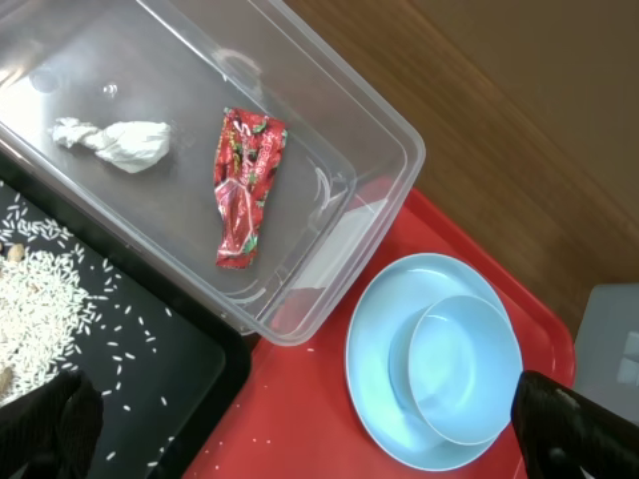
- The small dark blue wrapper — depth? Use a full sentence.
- This photo doesn't show any small dark blue wrapper.
- Is there a red wrapper in view?
- yes
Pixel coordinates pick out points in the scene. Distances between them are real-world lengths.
- Based on this photo, what's the distance between the spot at (x=254, y=276) and the spot at (x=304, y=49)? Use a full sentence.
- Taking depth into account, the spot at (x=254, y=276) and the spot at (x=304, y=49) are 17.6 cm apart.
- how far away is the spot at (x=429, y=72) from the spot at (x=23, y=260)
Use a full sentence.
- Measured in 3D, the distance from the spot at (x=23, y=260) to the spot at (x=429, y=72) is 42.8 cm.
